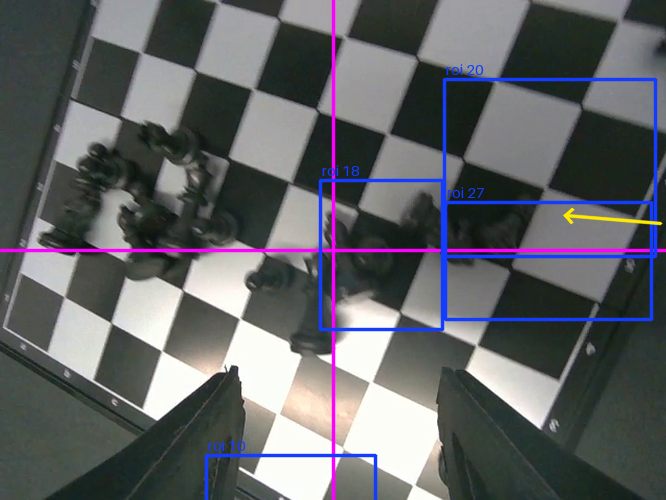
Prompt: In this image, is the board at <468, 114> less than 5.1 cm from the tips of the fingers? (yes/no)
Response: No

